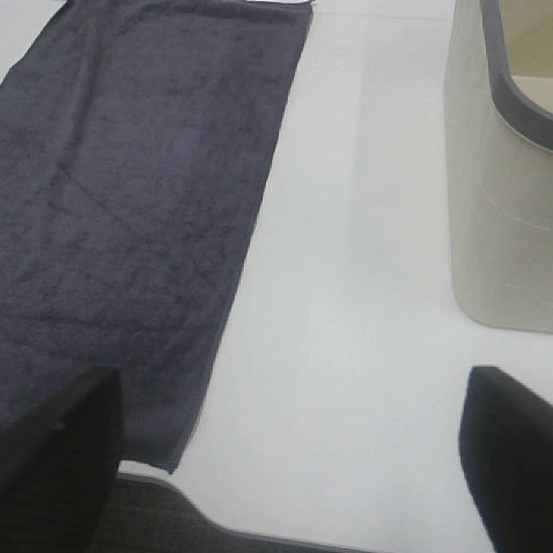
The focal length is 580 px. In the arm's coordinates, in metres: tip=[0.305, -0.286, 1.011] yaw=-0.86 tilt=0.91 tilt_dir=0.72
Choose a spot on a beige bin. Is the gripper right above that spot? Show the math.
Beige bin: at (546, 221)
Where the gripper would land: (288, 544)
Offset right in the picture ≈ 0.150 m
Offset up in the picture ≈ 0.156 m
Picture right, in the arm's axes = (cos(yaw), sin(yaw)) = (cos(-0.86), sin(-0.86)) = (0.652, -0.758)
Picture up, in the arm's axes = (-sin(yaw), cos(yaw)) = (0.758, 0.652)
Move = offset right · picture right + offset up · picture up = 0.150 · (0.652, -0.758) + 0.156 · (0.758, 0.652) = (0.216, -0.012) m
Goal = tip + move = (0.305, -0.286) + (0.216, -0.012) = (0.521, -0.298) m
Length of the move = √(0.216² + (-0.012)²) = 0.216 m
Lined up (within 0.02 m)? 0.216 ≥ 0.02, so no
